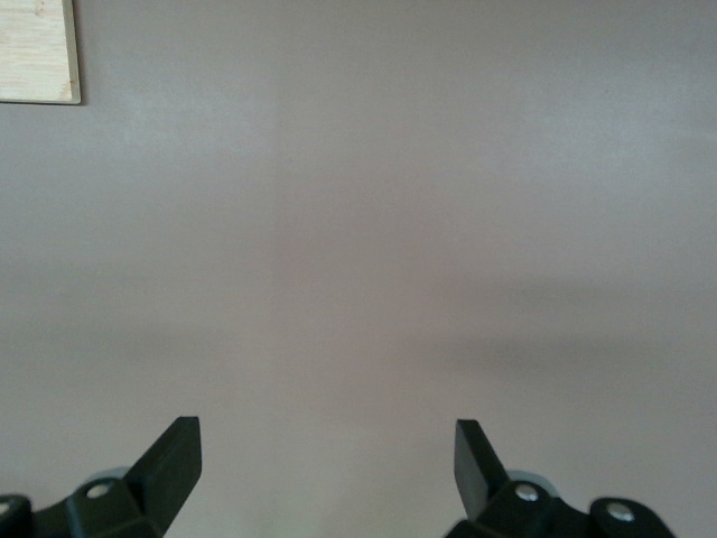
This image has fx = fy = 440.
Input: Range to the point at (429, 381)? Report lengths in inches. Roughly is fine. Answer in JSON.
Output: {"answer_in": 23}
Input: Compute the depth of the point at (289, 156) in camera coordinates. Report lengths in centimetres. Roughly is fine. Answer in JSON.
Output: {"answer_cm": 52}
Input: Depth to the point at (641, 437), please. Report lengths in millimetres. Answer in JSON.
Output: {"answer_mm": 591}
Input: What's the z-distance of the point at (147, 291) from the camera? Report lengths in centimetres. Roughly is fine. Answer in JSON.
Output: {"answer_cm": 55}
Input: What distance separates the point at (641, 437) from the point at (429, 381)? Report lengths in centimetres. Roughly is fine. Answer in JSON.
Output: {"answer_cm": 31}
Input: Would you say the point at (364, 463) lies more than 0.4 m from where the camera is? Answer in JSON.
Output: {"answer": true}
